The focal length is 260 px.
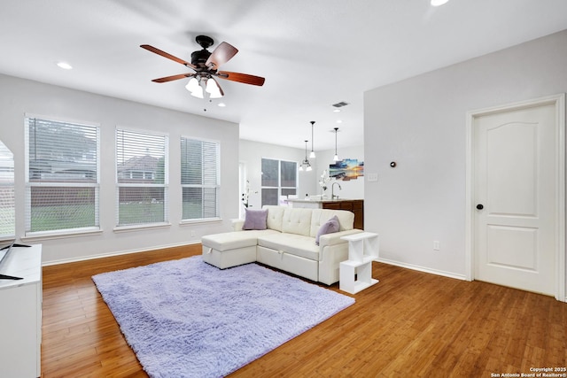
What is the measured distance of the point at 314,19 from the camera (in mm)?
2439

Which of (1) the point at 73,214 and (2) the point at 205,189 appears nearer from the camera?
(1) the point at 73,214

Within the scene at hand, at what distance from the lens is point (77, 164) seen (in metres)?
4.18

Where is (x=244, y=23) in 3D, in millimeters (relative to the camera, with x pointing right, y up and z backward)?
(-368, 1581, -2492)

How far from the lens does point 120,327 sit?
2174 millimetres

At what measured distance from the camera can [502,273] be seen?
311 centimetres

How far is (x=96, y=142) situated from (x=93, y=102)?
0.65 meters

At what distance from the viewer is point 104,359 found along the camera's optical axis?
5.86 feet

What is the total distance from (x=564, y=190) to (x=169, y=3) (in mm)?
4179

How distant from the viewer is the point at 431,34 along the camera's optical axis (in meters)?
2.69

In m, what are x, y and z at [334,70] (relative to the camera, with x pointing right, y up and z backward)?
(0.68, 1.57, -3.46)

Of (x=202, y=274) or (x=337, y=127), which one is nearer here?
(x=202, y=274)

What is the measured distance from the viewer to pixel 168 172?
5160 mm

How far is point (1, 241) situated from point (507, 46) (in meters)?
5.47

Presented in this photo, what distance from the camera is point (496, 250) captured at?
3.15 meters

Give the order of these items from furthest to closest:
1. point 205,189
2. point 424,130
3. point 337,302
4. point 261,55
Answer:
point 205,189
point 424,130
point 261,55
point 337,302

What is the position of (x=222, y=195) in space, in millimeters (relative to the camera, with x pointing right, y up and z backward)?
(-1397, -143, -6008)

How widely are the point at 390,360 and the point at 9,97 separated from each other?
18.0 feet

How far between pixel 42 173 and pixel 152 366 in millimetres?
3804

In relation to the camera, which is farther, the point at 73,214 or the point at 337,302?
the point at 73,214

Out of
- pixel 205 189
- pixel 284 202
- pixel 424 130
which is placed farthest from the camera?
pixel 284 202

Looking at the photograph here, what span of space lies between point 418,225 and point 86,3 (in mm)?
4397

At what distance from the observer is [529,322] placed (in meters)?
2.25
